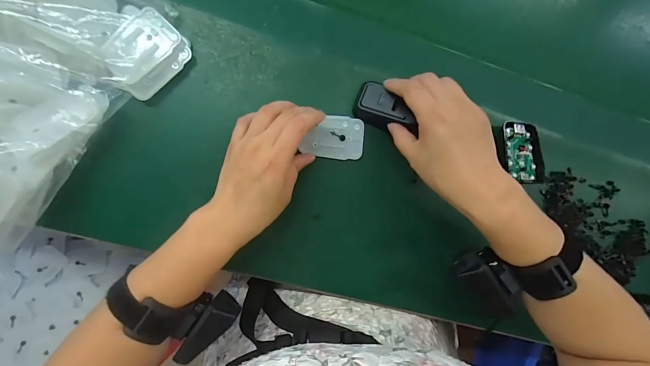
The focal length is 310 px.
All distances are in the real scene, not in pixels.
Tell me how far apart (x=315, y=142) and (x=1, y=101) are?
0.887ft

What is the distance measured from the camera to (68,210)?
0.287 metres

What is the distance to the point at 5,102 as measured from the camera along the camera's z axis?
25.9cm

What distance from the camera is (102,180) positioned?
29.9 centimetres

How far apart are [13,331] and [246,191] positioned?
50.4 cm

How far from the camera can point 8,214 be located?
0.258 meters

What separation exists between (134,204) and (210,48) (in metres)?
0.180

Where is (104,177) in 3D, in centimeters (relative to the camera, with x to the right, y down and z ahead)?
(-21.5, -0.5, 30.0)

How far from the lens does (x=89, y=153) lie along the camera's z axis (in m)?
0.285

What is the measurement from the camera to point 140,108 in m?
0.301

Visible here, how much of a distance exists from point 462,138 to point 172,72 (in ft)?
0.904

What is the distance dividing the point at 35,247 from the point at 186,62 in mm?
438

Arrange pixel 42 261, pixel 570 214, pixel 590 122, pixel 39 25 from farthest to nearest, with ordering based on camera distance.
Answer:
1. pixel 590 122
2. pixel 42 261
3. pixel 570 214
4. pixel 39 25

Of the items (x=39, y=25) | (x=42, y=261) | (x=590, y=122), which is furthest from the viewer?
(x=590, y=122)

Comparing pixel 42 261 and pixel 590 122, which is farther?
pixel 590 122

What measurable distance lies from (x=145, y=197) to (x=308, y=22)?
0.252m

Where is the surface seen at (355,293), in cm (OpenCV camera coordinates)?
(3.8, 13.6, 37.7)

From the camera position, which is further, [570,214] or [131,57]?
[570,214]

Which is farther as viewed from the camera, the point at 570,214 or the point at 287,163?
the point at 570,214

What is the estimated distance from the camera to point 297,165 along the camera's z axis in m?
0.306

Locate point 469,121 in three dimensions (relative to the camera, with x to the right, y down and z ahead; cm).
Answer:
(11.7, -5.0, 24.9)

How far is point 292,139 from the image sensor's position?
26.5 cm

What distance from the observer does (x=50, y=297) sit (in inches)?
19.29
